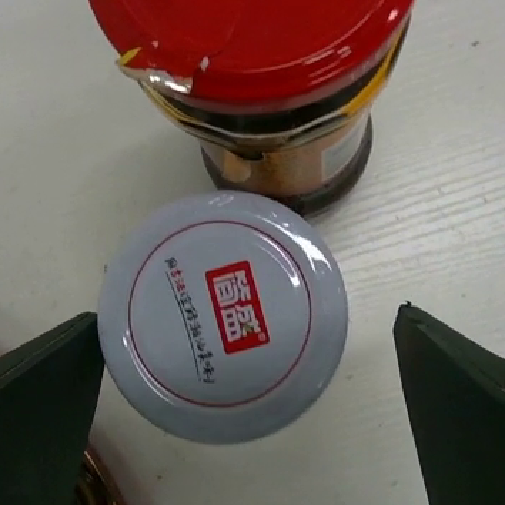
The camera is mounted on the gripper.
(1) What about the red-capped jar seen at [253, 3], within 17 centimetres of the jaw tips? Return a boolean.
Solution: true
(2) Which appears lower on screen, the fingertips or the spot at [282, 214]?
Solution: The fingertips are lower in the camera image.
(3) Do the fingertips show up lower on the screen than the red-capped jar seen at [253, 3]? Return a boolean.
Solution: True.
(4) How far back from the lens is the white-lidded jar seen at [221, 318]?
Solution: I'd estimate 13.4 centimetres.
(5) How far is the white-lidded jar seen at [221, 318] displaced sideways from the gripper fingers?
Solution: Estimate: 0.6 centimetres to the left.
